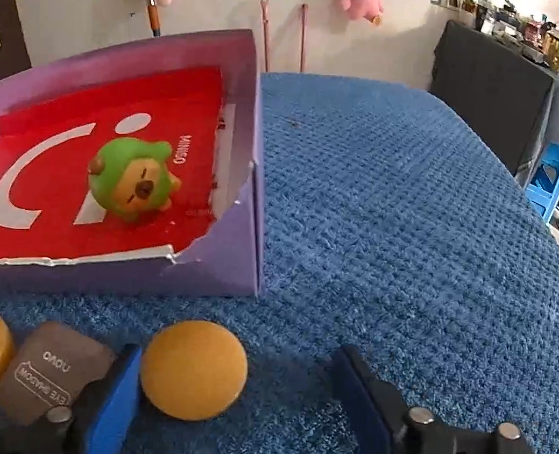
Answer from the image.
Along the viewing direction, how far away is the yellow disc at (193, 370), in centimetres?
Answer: I'd estimate 9.8 centimetres.
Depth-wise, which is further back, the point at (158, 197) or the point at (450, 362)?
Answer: The point at (158, 197), it's more distant.
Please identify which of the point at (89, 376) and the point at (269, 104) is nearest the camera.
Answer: The point at (89, 376), I think.
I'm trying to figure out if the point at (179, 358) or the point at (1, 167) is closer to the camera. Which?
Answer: The point at (179, 358).
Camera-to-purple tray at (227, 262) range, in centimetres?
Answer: The purple tray at (227, 262) sits about 11.8 centimetres away.
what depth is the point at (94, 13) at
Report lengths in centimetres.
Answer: Close to 97.4 centimetres.
